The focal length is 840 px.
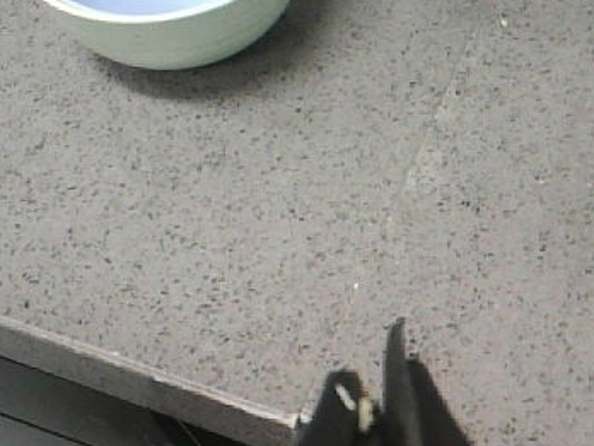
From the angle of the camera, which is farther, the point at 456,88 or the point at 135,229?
the point at 456,88

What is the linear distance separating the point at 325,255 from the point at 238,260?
3.6cm

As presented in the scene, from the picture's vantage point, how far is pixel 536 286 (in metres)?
0.324

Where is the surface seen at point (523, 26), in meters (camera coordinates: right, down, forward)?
(0.113, -0.098, 0.412)

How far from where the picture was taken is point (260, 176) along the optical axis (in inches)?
14.66

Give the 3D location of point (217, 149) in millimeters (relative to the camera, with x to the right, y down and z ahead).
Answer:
(-36, -33, 385)

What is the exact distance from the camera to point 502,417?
0.294 metres

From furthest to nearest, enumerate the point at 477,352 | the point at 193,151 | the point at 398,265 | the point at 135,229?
the point at 193,151 → the point at 135,229 → the point at 398,265 → the point at 477,352

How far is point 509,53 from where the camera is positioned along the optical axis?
0.401 m

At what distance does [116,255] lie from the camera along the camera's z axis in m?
0.355

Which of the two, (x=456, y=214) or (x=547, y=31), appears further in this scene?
(x=547, y=31)

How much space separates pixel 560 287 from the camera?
1.056 feet

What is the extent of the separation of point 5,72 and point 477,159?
0.237 metres

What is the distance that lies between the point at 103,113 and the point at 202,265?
0.345ft

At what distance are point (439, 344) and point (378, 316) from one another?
2.6 cm

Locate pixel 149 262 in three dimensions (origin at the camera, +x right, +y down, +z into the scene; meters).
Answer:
(-0.060, 0.016, 0.351)

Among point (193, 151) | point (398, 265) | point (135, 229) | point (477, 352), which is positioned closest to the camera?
point (477, 352)

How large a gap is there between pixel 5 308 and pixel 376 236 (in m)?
0.150

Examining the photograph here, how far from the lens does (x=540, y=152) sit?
363mm

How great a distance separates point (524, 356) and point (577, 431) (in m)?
0.033

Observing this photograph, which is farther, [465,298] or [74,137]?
[74,137]

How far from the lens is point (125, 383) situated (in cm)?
33.6

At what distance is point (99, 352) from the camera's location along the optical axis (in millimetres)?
329
